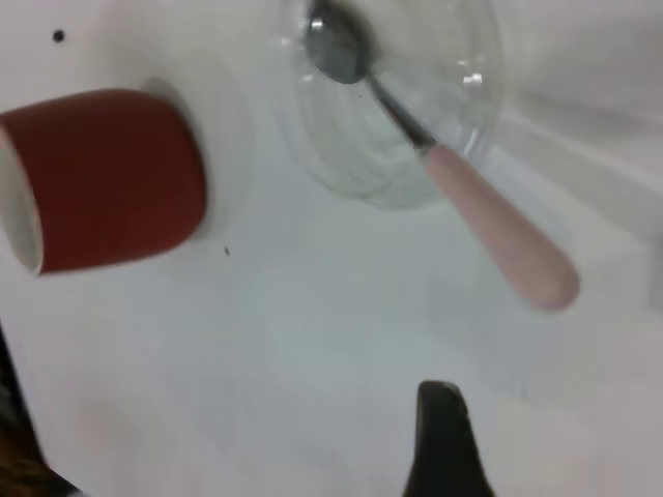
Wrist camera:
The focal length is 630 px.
the lid located at [402, 95] or the red cup located at [98, 176] in front: the lid
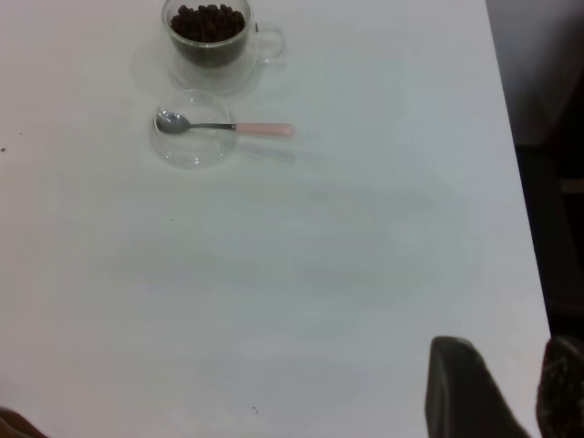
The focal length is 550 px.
the spot at pixel [345, 269] or the spot at pixel [160, 88] in front: the spot at pixel [345, 269]
